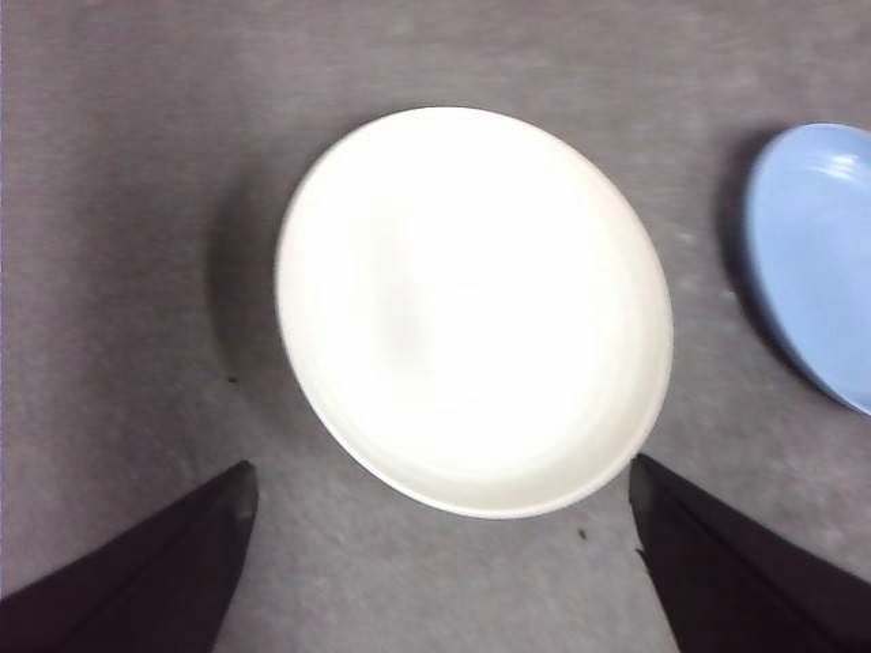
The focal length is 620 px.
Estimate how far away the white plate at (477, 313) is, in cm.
29.6
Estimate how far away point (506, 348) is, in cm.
32.2
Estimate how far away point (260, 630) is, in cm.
25.3
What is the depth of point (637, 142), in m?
0.389
